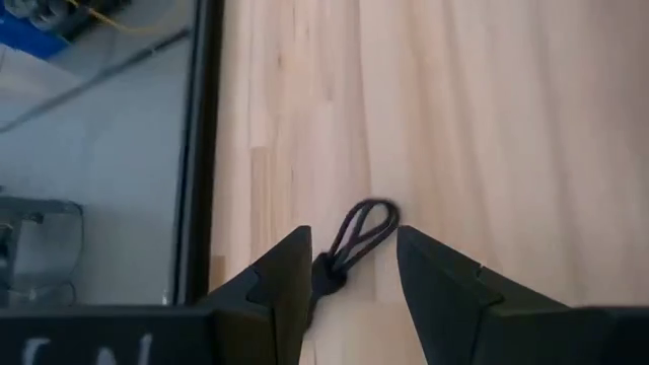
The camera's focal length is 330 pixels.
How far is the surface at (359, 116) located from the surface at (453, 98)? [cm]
5.4 cm
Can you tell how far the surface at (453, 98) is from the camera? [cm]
17.1 cm
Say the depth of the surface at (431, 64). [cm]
18.1 cm
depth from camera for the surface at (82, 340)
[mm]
35 mm
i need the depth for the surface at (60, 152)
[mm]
2482 mm
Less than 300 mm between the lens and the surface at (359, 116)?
yes
